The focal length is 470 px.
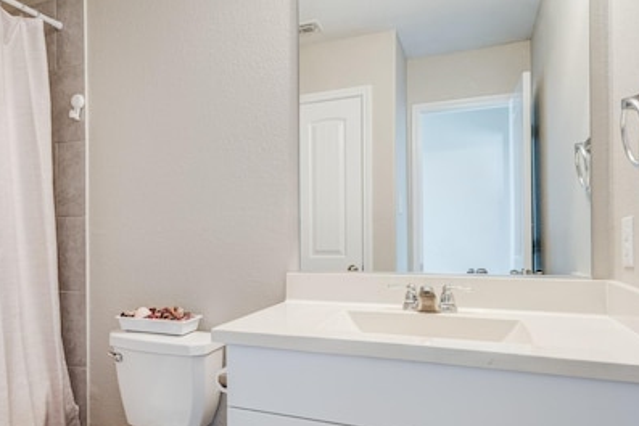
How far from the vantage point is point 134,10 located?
1908 mm

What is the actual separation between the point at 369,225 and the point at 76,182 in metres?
1.28

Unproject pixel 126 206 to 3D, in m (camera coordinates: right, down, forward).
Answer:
(-0.82, -0.03, 1.88)

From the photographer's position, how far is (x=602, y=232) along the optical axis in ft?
4.66

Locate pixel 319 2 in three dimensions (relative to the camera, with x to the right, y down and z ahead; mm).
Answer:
(-15, -725, 1686)

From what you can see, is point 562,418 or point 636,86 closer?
point 562,418

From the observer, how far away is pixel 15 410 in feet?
5.03

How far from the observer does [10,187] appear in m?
1.65

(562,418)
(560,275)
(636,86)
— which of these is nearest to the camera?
(562,418)

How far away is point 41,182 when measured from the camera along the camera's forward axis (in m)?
1.77

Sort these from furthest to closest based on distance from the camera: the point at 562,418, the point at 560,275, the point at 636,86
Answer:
the point at 560,275 > the point at 636,86 > the point at 562,418

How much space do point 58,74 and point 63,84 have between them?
0.18 feet

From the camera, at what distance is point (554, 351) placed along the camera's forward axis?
3.15 ft

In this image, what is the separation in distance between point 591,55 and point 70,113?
1894mm

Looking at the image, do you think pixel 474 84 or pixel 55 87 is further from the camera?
pixel 55 87

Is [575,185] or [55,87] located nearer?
[575,185]

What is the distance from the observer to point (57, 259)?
6.23 feet

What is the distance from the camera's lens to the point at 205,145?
178 cm

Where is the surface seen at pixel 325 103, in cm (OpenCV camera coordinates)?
(1, -38, 169)

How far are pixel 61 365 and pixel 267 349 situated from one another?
1.20m

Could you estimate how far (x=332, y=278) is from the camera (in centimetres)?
163

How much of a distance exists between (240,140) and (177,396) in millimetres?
941

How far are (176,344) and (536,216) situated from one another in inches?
47.2
